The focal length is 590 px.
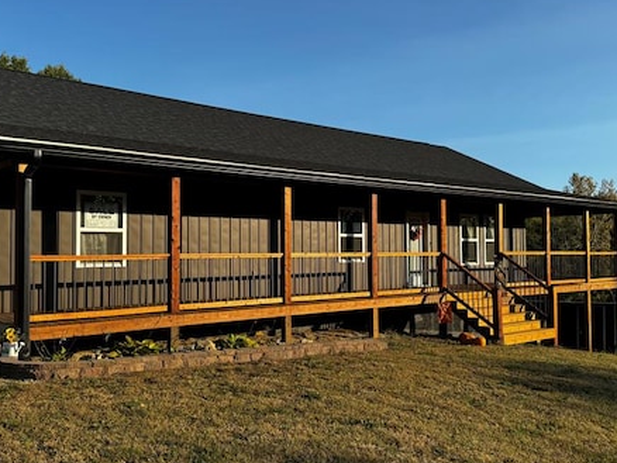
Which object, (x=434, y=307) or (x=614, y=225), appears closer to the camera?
(x=434, y=307)

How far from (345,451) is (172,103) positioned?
1245 centimetres

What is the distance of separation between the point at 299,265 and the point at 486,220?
7521 millimetres

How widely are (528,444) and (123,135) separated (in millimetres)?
8909

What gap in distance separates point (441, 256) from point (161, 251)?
6.23 meters

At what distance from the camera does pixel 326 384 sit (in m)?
7.81

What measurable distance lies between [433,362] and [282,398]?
3899 millimetres

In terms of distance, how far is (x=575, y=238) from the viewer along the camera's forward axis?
35.9 m

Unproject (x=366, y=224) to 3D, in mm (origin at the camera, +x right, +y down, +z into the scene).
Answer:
(1486, -181, 15009)

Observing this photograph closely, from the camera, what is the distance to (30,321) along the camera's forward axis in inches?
320

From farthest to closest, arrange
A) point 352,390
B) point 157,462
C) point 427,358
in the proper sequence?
point 427,358 > point 352,390 > point 157,462

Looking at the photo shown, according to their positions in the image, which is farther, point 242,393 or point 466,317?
point 466,317

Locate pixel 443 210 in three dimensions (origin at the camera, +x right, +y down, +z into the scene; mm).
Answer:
(3081, -486, 13530)

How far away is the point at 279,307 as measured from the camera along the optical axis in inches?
423

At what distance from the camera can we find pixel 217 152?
37.5ft

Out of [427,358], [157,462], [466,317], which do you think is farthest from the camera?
[466,317]

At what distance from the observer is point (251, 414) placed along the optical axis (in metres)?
6.18

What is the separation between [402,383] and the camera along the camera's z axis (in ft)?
26.8

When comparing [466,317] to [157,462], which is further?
[466,317]

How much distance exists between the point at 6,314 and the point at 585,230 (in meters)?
15.1

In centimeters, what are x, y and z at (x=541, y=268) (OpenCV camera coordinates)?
(773, 121, 1967)

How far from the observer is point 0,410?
5.83m

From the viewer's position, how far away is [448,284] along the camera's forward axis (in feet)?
48.9
